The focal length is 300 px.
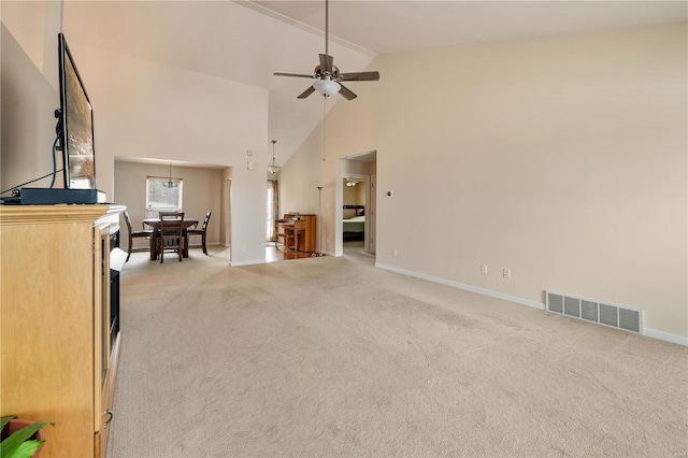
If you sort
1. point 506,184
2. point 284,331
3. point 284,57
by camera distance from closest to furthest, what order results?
point 284,331 → point 506,184 → point 284,57

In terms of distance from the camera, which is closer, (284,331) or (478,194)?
(284,331)

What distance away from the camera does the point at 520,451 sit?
1.34 metres

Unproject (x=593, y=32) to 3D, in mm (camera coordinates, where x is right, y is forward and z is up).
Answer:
(2496, 2949, 1959)

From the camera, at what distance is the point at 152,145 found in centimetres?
486

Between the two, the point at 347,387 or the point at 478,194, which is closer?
the point at 347,387

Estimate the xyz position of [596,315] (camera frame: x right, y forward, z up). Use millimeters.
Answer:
(2529, 2963, -868)

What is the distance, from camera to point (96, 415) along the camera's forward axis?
112cm

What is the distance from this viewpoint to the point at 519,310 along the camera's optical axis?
131 inches

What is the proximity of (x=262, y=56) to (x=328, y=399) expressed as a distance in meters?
5.22

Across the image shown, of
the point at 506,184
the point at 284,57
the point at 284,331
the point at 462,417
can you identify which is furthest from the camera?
the point at 284,57

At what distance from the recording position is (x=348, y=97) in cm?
384

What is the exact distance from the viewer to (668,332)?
259cm

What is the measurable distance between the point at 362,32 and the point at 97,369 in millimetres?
4942

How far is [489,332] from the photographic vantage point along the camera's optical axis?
8.74 feet

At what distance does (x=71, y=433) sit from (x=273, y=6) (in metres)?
4.68

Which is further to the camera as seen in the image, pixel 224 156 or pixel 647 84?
pixel 224 156

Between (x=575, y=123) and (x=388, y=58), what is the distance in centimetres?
334

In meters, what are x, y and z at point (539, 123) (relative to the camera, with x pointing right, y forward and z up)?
(2.22, 3.36, 1.21)

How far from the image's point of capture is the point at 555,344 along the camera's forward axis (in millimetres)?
2438

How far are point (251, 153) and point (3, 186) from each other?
4102mm

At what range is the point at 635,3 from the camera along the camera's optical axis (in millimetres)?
2436

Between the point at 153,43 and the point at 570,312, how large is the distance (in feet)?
21.5
